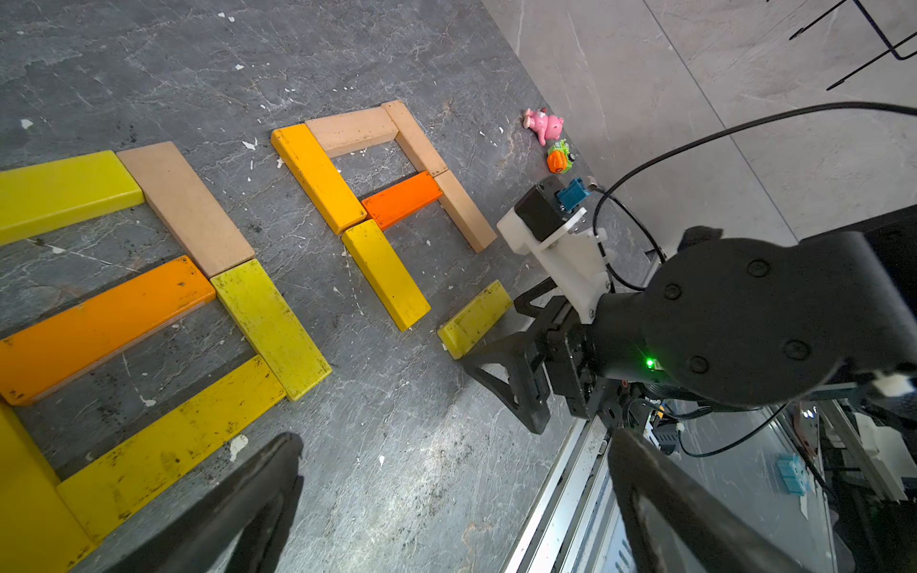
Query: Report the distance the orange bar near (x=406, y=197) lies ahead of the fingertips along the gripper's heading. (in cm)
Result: 24.4 centimeters in the pointing direction.
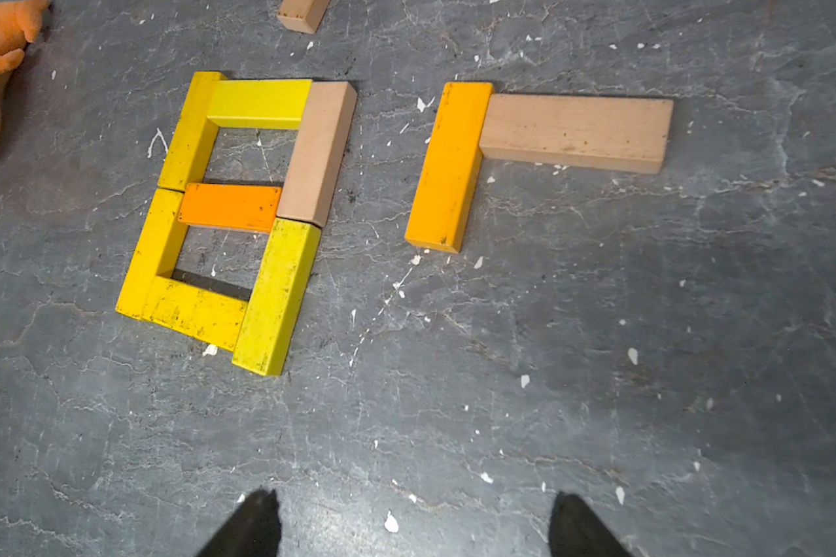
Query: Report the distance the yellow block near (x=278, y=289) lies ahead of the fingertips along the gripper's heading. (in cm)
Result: 17.2 centimeters in the pointing direction.
